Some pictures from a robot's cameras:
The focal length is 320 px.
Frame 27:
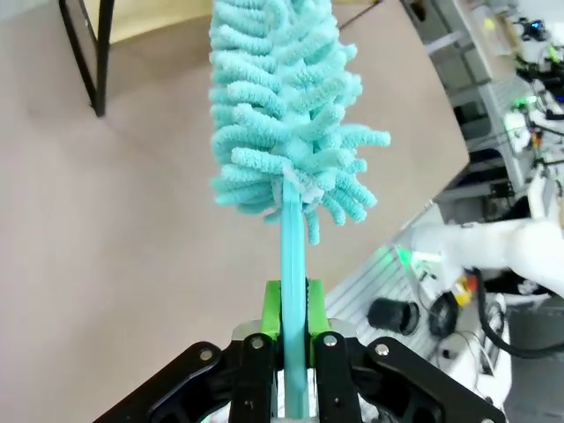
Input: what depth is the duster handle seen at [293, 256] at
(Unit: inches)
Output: 5.0
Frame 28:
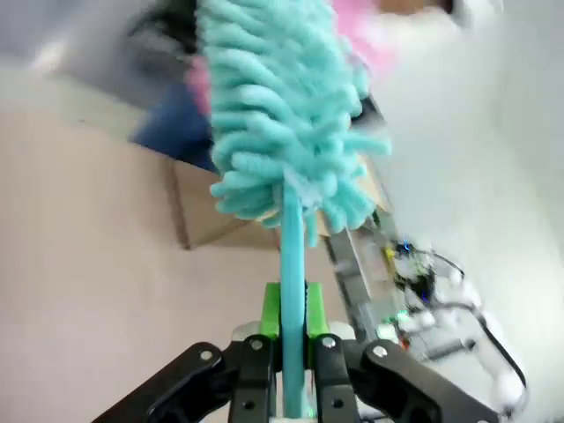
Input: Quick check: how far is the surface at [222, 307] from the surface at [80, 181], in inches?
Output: 14.9
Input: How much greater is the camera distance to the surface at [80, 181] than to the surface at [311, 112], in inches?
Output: 12.7
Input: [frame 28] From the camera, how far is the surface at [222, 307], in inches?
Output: 25.4
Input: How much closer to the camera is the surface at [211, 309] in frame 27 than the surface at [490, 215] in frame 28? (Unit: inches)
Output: 109.2
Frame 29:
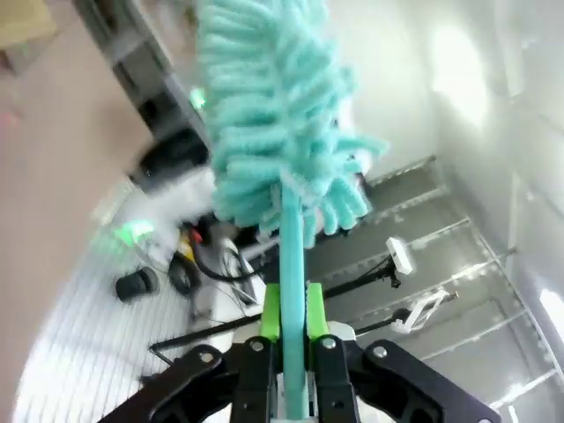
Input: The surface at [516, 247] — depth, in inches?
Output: 91.3
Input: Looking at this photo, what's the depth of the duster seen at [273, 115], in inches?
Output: 4.9
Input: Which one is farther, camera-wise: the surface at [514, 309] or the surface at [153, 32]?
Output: surface at [514, 309]
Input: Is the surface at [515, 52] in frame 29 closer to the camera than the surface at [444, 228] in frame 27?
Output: no
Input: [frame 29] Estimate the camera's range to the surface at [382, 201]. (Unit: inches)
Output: 154.6
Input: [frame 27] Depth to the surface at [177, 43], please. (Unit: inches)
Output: 15.7
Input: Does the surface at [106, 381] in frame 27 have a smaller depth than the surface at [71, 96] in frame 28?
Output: yes
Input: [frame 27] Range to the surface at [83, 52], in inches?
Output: 12.7
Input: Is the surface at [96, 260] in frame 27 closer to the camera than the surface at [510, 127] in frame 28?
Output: yes
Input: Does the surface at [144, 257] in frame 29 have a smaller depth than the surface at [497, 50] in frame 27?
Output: yes
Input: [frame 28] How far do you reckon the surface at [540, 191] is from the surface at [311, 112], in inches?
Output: 154.8
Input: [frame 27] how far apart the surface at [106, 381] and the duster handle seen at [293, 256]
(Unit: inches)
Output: 13.9
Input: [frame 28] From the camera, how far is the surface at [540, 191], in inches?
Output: 110.5
